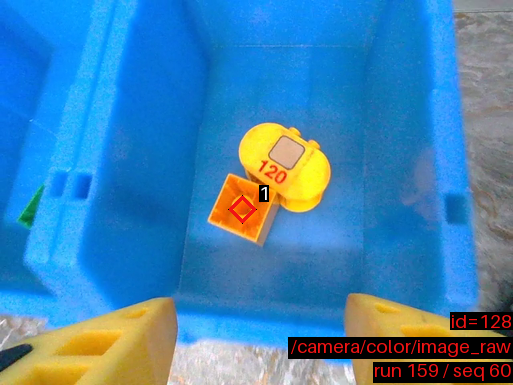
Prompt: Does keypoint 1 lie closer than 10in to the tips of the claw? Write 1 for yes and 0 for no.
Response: 1

